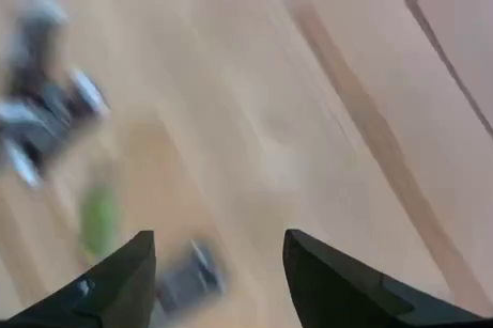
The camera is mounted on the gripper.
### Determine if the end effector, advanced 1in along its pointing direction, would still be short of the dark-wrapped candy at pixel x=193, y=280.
Yes

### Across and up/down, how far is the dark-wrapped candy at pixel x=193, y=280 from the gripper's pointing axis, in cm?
left by 1.2, down by 5.9

